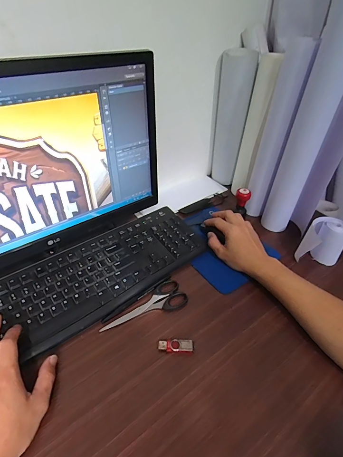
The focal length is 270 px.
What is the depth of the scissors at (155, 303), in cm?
45.4
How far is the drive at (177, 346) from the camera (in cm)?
41.0
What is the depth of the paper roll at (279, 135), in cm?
56.6
